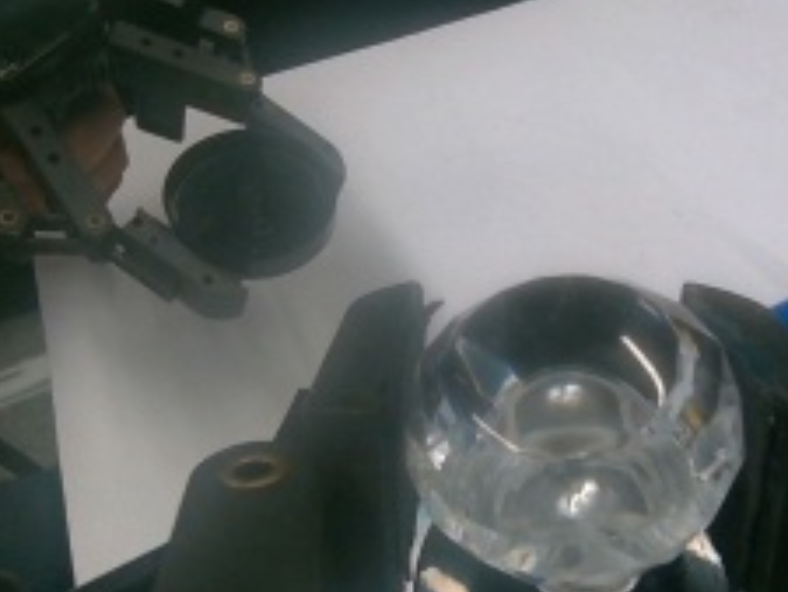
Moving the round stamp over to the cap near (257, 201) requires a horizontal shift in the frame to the left.
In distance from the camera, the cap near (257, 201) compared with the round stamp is farther.
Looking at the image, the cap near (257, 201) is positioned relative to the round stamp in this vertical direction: up.
